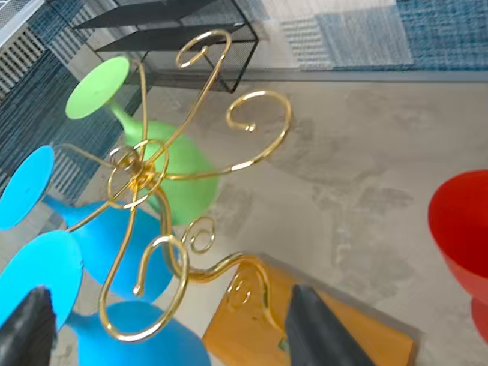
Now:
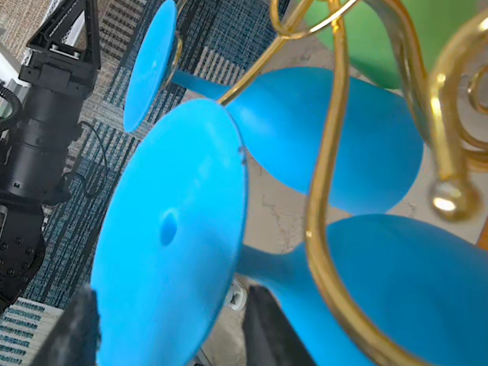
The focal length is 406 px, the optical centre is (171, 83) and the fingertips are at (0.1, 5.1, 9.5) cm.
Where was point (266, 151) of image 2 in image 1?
[89, 255]
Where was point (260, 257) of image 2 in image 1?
[77, 316]
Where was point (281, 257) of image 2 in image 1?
[87, 317]
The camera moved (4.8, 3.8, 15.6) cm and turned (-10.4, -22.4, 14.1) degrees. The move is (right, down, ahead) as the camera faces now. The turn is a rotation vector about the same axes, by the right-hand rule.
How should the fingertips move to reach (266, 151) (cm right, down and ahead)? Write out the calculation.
Same point in image 1: (89, 255)
Lens distortion: small, but non-square pixels can throw off triangulation
Depth ≈ 24.5 cm
Right of the camera ≈ 5.7 cm
Down from the camera ≈ 3.8 cm
Offset = (right, down, depth) - fingertips = (5.7, 3.8, 24.5) - (0.1, 5.1, 9.5) = (5.6, -1.3, 15.0) cm
Between the fingers? no
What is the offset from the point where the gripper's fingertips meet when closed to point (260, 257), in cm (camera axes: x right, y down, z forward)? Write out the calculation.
Same point in image 1: (77, 316)
Lens distortion: small, but non-square pixels can throw off triangulation
Depth ≈ 13.4 cm
Right of the camera ≈ 2.9 cm
Down from the camera ≈ 5.4 cm
Offset = (right, down, depth) - fingertips = (2.9, 5.4, 13.4) - (0.1, 5.1, 9.5) = (2.8, 0.3, 3.9) cm
Between the fingers? no
